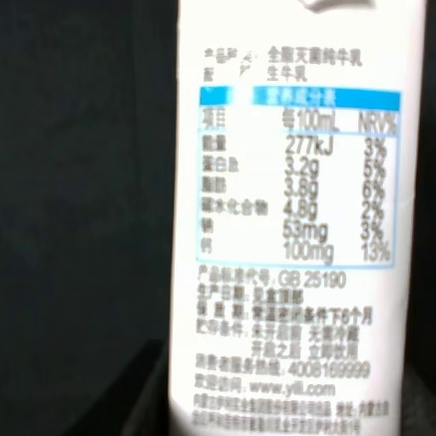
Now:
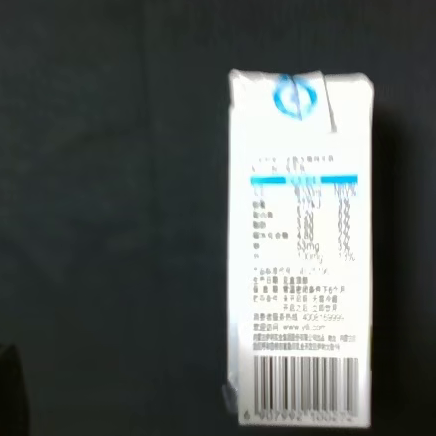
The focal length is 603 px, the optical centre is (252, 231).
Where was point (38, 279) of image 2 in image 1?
[12, 260]
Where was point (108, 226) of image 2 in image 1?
[89, 203]
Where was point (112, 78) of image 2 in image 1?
[95, 42]
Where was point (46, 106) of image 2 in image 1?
[23, 71]
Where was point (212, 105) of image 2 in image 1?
hidden
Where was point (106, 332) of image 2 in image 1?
[86, 318]
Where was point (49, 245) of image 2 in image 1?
[25, 223]
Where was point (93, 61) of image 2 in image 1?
[74, 23]
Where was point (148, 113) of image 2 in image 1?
[133, 80]
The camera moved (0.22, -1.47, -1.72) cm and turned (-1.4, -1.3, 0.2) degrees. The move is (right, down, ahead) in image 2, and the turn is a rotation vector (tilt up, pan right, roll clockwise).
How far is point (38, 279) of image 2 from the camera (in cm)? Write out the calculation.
Same point in image 1: (12, 260)
Lens distortion: small
Corrected for the turn = (12, 260) rotated by (1.4, 1.3, -0.2) degrees = (28, 246)
Parallax in y = 246 - 279 = -33 px
Pixels from centre = 246 - 231 = 15 px
Depth = (focal length * move down - pixels from centre * move ahead) / parallax = (603 * (-1.47) - 15 * (-1.72)) / (-33) = (-886.41 - (-25.8)) / (-33) = -860.61 / (-33) = 26.1 cm
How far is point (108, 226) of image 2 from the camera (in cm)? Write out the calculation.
Same point in image 1: (89, 203)
Lens distortion: small
Corrected for the turn = (89, 203) rotated by (1.4, 1.3, -0.2) degrees = (103, 189)
Parallax in y = 189 - 226 = -37 px
Pixels from centre = 189 - 231 = -42 px
Depth = (focal length * move down - pixels from centre * move ahead) / parallax = (603 * (-1.47) - (-42) * (-1.72)) / (-37) = (-886.41 - 72.24) / (-37) = -958.65 / (-37) = 25.9 cm
